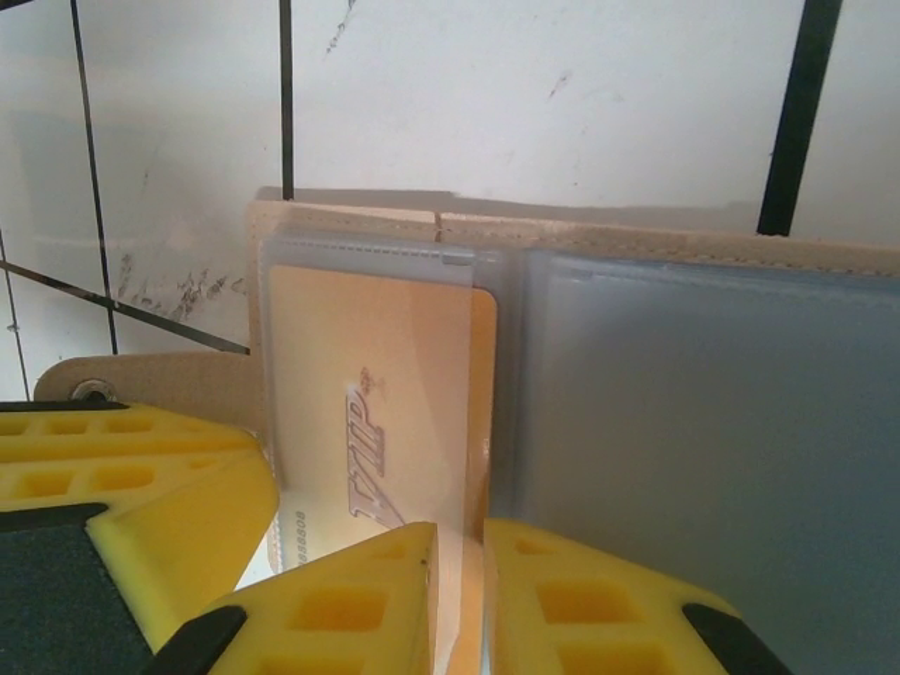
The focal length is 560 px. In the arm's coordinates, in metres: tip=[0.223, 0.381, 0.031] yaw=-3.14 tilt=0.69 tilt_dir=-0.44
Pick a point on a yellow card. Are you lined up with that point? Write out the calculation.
Yellow card: at (381, 380)
Going straight down, the gripper lands at: (486, 529)
Error right in the picture ≈ -0.022 m
Error up in the picture ≈ 0.025 m
Picture right, in the arm's axes = (cos(yaw), sin(yaw)) = (cos(-3.14), sin(-3.14)) = (-1.000, -0.002)
Picture up, in the arm's axes = (-sin(yaw), cos(yaw)) = (0.002, -1.000)
Move = error right * picture right + error up * picture up = -0.022 * (-1.000, -0.002) + 0.025 * (0.002, -1.000) = (0.022, -0.025) m
Target = tip + move = (0.223, 0.381) + (0.022, -0.025) = (0.245, 0.356) m
Length of the move = sqrt(0.022^2 + (-0.025)^2) = 0.033 m
Lined up (within 0.02 m)? 0.033 >= 0.02, so no
